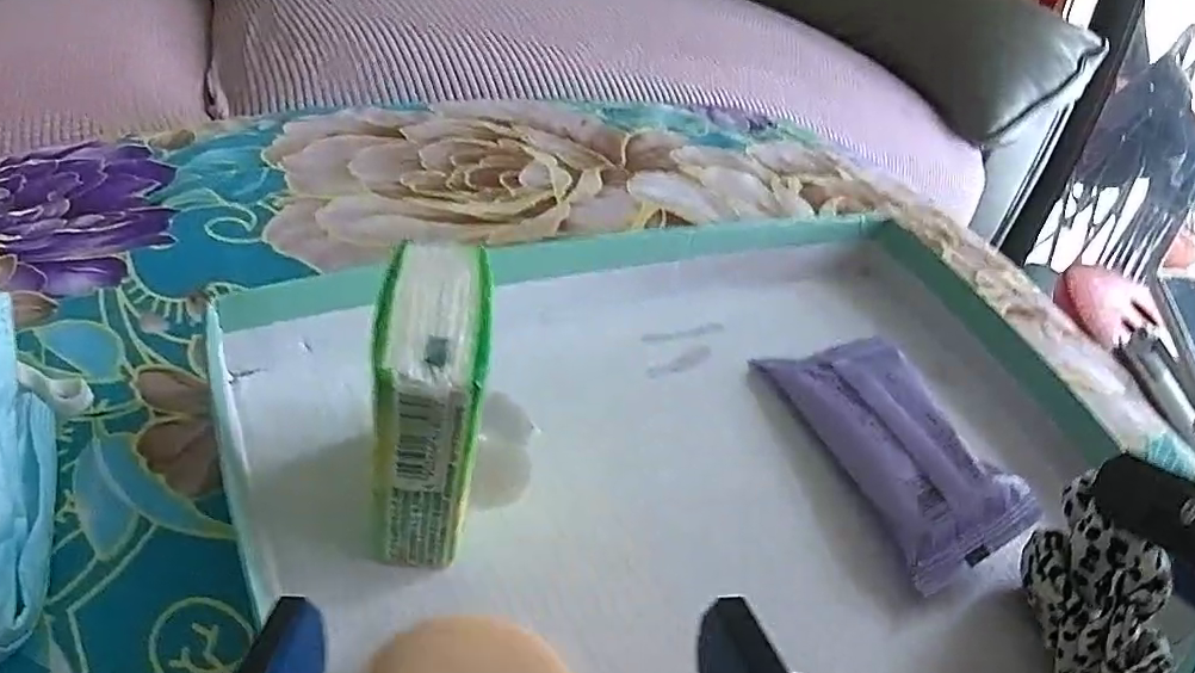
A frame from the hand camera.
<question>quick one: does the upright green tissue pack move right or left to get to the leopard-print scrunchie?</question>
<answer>Right</answer>
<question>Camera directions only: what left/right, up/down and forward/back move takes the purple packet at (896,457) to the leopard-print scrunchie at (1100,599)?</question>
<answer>5.1 cm right, then 4.1 cm down, then 4.9 cm back</answer>
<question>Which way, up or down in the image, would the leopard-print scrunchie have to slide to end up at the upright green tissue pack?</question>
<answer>Up</answer>
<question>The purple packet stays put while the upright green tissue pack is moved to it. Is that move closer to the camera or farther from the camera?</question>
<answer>Farther</answer>
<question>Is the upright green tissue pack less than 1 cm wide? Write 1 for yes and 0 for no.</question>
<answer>0</answer>
